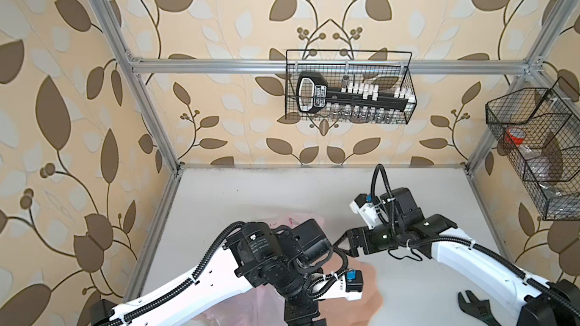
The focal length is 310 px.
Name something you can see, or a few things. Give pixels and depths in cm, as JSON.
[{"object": "aluminium frame post", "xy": [174, 160], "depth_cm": 123.9}]
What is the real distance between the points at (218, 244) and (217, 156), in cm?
86.2
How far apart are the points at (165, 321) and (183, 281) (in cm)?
5.2
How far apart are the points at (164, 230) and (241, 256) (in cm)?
74.4
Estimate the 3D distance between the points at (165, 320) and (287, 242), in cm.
19.7
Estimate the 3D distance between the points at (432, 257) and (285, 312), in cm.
30.0
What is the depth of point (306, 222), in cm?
50.3
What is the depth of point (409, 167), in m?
1.26
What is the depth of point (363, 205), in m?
0.76
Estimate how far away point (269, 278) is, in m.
0.44
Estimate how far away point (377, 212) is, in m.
0.76
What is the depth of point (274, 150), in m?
1.21
